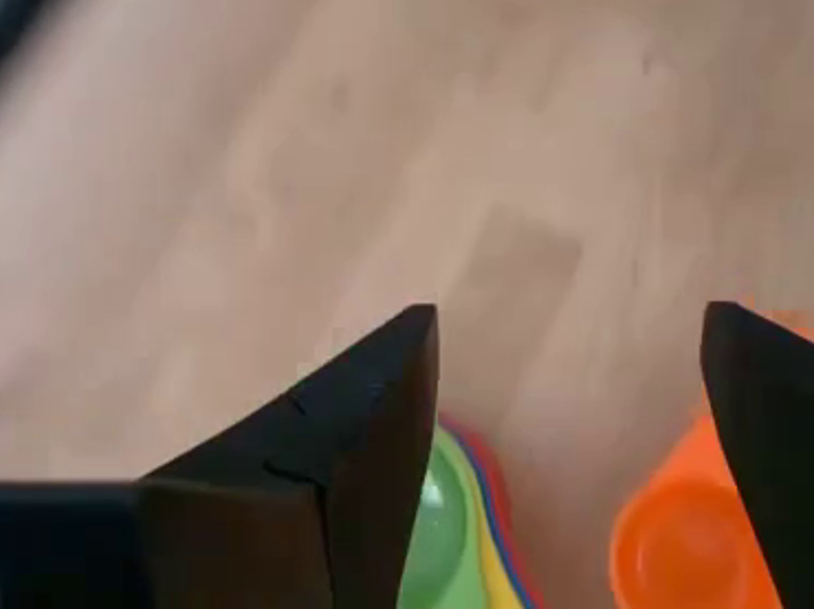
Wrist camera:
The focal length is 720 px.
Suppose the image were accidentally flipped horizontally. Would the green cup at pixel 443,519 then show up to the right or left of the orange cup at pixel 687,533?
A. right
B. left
A
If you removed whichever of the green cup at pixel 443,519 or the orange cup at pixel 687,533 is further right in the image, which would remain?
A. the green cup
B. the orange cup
A
